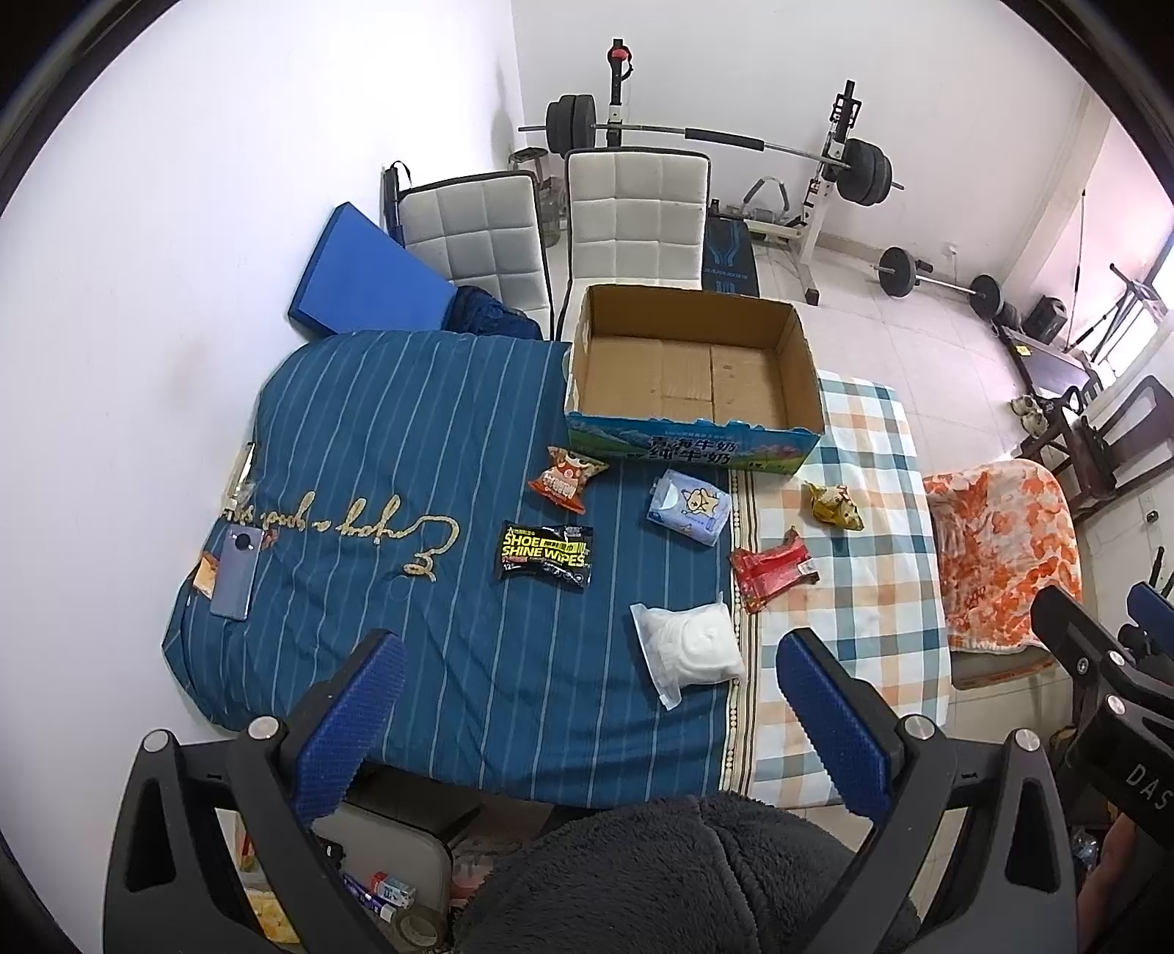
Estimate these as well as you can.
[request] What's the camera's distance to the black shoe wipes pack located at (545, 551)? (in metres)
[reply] Approx. 0.59 m.
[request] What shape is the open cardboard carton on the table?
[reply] Rectangular
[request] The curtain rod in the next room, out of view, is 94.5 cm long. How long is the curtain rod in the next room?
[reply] The curtain rod in the next room is 94.5 cm long.
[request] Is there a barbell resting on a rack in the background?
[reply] Yes, a barbell is resting on a rack at the back of the room.
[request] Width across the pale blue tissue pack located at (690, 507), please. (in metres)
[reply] Approx. 0.11 m.
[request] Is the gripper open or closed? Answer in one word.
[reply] Open
